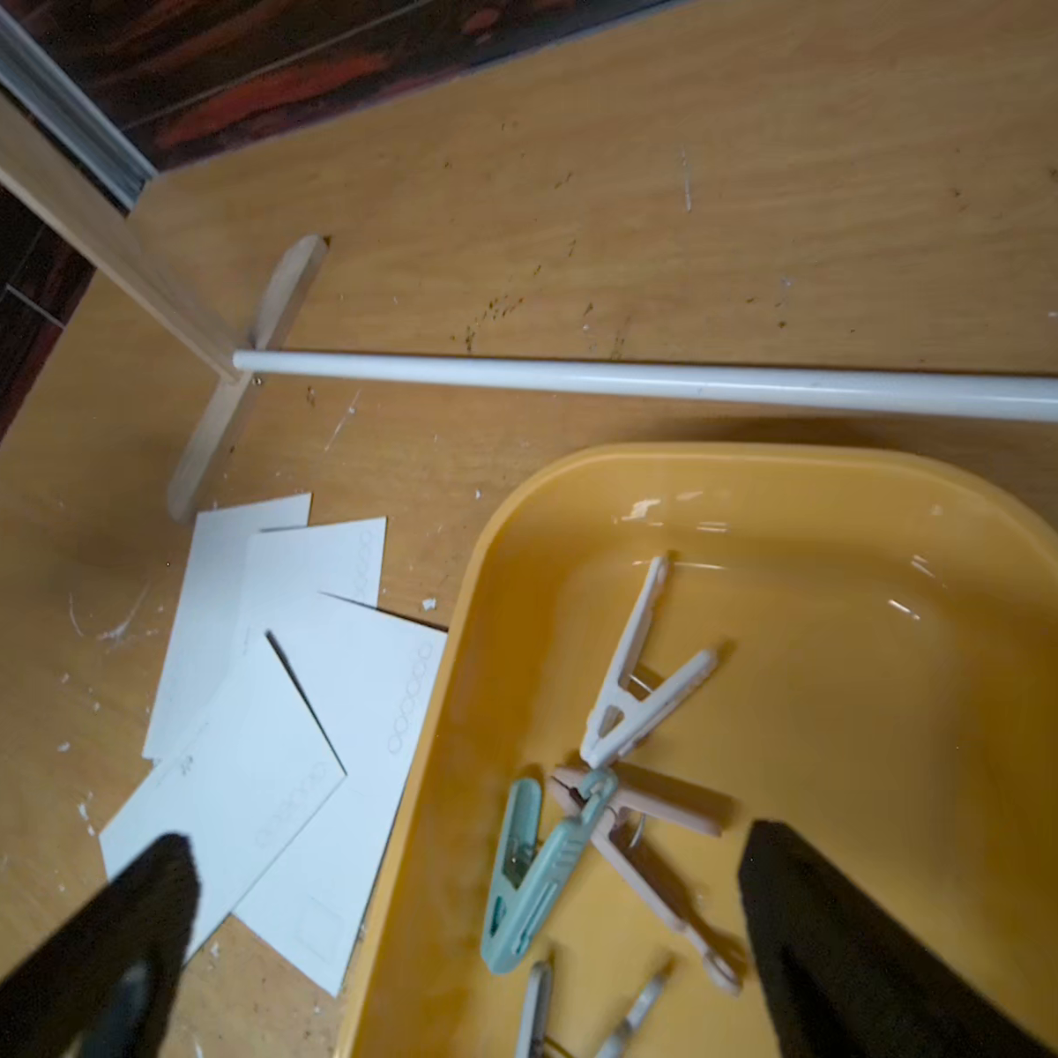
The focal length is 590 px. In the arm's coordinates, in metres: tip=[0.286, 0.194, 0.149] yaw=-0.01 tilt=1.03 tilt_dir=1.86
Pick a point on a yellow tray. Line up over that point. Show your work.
Yellow tray: at (904, 714)
Going straight down, the gripper lands at: (630, 868)
Gap right in the picture ≈ 0.089 m
Gap up in the picture ≈ 0.040 m
Picture right, in the arm's axes = (cos(yaw), sin(yaw)) = (cos(-0.01), sin(-0.01)) = (1.000, -0.010)
Picture up, in the arm's axes = (-sin(yaw), cos(yaw)) = (0.010, 1.000)
Move = gap right × picture right + gap up × picture up = 0.089 × (1.000, -0.010) + 0.040 × (0.010, 1.000) = (0.089, 0.039) m
Target = tip + move = (0.286, 0.194) + (0.089, 0.039) = (0.375, 0.233) m
Distance to move = √(0.089² + 0.039²) = 0.097 m
Already lined up (within 0.02 m)? 0.097 ≥ 0.02, so no
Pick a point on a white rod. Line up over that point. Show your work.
White rod: at (1033, 398)
Going straight down, the gripper lands at: (630, 868)
Gap right in the picture ≈ 0.148 m
Gap up in the picture ≈ 0.127 m
Picture right, in the arm's axes = (cos(yaw), sin(yaw)) = (cos(-0.01), sin(-0.01)) = (1.000, -0.010)
Picture up, in the arm's axes = (-sin(yaw), cos(yaw)) = (0.010, 1.000)
Move = gap right × picture right + gap up × picture up = 0.148 × (1.000, -0.010) + 0.127 × (0.010, 1.000) = (0.149, 0.126) m
Target = tip + move = (0.286, 0.194) + (0.149, 0.126) = (0.435, 0.320) m
Distance to move = √(0.149² + 0.126²) = 0.195 m
Already lined up (within 0.02 m)? 0.195 ≥ 0.02, so no
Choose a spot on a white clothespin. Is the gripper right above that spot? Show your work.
White clothespin: at (622, 718)
Going straight down, the gripper lands at: (630, 868)
Gap right in the picture ≈ 0.001 m
Gap up in the picture ≈ 0.047 m
Picture right, in the arm's axes = (cos(yaw), sin(yaw)) = (cos(-0.01), sin(-0.01)) = (1.000, -0.010)
Picture up, in the arm's axes = (-sin(yaw), cos(yaw)) = (0.010, 1.000)
Move = gap right × picture right + gap up × picture up = 0.001 × (1.000, -0.010) + 0.047 × (0.010, 1.000) = (0.001, 0.047) m
Target = tip + move = (0.286, 0.194) + (0.001, 0.047) = (0.287, 0.241) m
Distance to move = √(0.001² + 0.047²) = 0.047 m
Lined up (within 0.02 m)? 0.047 ≥ 0.02, so no
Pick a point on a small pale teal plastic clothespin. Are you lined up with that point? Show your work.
Small pale teal plastic clothespin: at (528, 879)
Going straight down, the gripper lands at: (630, 868)
Gap right in the picture ≈ -0.033 m
Gap up in the picture ≈ -0.004 m
Picture right, in the arm's axes = (cos(yaw), sin(yaw)) = (cos(-0.01), sin(-0.01)) = (1.000, -0.010)
Picture up, in the arm's axes = (-sin(yaw), cos(yaw)) = (0.010, 1.000)
Move = gap right × picture right + gap up × picture up = -0.033 × (1.000, -0.010) + (-0.004) × (0.010, 1.000) = (-0.033, -0.004) m
Target = tip + move = (0.286, 0.194) + (-0.033, -0.004) = (0.253, 0.190) m
Distance to move = √((-0.033)² + (-0.004)²) = 0.033 m
Lined up (within 0.02 m)? 0.033 ≥ 0.02, so no
